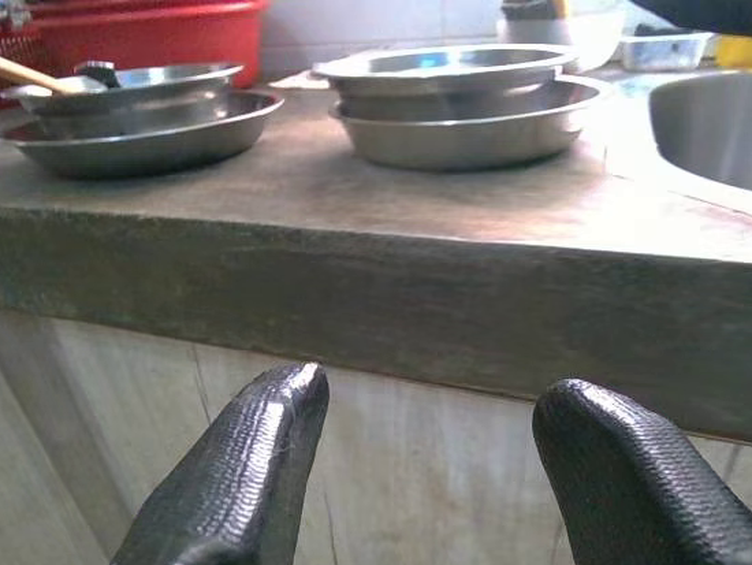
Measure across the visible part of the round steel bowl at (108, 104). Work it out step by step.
Real span ≈ 12.2 cm
Opposite edges: (33, 114), (228, 89)
Apparent span = √((228 − 33)² + (114 − 89)²) = 197 px
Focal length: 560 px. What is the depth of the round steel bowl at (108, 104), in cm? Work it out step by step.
Depth = focal length × real span / apparent span = 560 × 12.2 / 197 = 34.7 cm
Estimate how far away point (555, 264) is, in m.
0.215
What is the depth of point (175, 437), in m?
0.422
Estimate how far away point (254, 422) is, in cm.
7.4
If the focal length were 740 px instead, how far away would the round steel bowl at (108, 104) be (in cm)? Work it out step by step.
Depth = focal length × real span / apparent span = 740 × 12.2 / 197 = 45.8 cm
